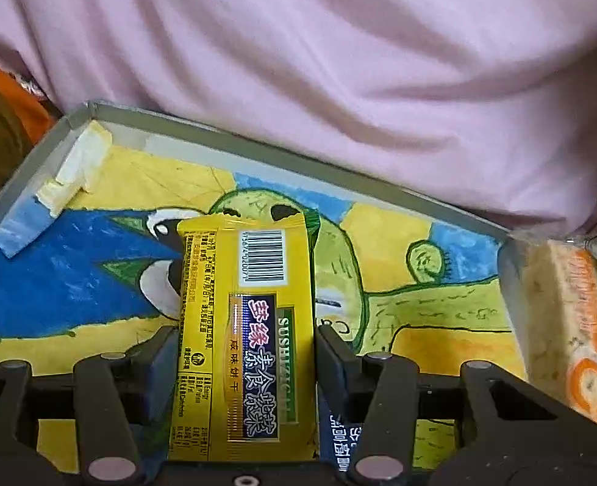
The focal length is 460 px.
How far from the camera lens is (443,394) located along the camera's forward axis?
0.310 feet

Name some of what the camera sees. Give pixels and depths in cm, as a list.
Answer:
- cracker bar [565,326]: 16.6 cm
- tray [41,167]: 23.8 cm
- yellow snack packet [245,338]: 15.1 cm

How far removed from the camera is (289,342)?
0.496 ft

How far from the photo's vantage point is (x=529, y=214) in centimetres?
35.4

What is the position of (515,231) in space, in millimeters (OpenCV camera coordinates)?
(189, -9, 365)

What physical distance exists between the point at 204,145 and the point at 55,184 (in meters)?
0.107

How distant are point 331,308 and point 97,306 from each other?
0.134 metres

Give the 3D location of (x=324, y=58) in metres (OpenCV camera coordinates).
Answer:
(0.019, -0.123, 0.290)

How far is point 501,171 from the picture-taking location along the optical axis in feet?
1.129

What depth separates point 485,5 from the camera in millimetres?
297

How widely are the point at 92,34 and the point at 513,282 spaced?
35.8 cm

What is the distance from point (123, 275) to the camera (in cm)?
23.6

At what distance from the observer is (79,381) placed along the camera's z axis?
8.3cm

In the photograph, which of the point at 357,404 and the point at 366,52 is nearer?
the point at 357,404

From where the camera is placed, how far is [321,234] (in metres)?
0.312

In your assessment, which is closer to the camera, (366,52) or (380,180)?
(366,52)

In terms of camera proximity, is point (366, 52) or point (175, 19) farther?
point (366, 52)

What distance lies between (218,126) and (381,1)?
0.478ft
